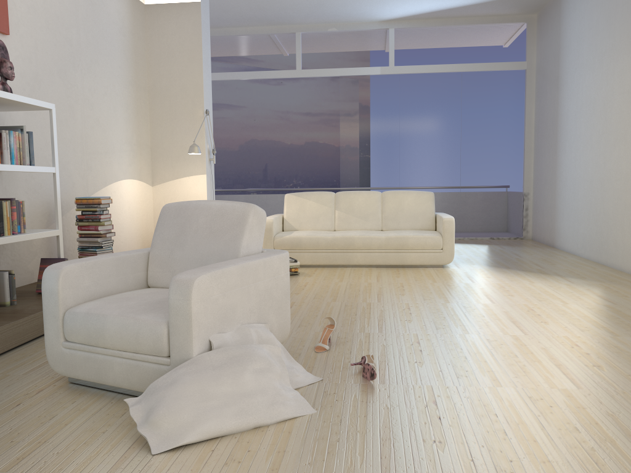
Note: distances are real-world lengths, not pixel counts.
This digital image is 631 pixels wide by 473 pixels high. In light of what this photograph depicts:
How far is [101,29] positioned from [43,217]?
223cm

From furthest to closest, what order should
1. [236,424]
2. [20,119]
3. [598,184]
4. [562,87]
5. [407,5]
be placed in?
[407,5] > [562,87] > [598,184] > [20,119] > [236,424]

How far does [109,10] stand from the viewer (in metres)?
5.83

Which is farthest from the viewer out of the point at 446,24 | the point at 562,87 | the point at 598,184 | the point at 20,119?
the point at 446,24

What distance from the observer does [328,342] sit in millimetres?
3250

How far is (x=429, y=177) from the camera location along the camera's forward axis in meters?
9.10

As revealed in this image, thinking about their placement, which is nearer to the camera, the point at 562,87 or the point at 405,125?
the point at 562,87

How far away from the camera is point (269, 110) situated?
14.4 metres

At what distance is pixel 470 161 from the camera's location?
9001 mm

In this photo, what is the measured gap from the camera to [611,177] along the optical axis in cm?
593

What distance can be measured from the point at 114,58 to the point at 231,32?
3.66m

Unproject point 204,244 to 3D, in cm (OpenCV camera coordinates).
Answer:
(-59, 4, 290)

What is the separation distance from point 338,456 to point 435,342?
149 cm

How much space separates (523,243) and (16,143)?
7066 mm

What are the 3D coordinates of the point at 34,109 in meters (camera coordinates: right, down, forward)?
(-2.05, -0.93, 3.99)

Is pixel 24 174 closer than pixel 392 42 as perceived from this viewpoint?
Yes

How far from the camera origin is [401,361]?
114 inches

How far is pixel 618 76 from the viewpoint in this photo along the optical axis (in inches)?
226

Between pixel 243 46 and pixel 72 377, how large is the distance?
8.54 meters

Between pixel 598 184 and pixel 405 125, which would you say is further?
pixel 405 125

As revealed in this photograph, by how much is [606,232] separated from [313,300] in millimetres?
3675

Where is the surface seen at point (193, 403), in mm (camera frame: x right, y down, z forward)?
(-458, 627, 2047)

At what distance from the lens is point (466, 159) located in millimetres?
9007
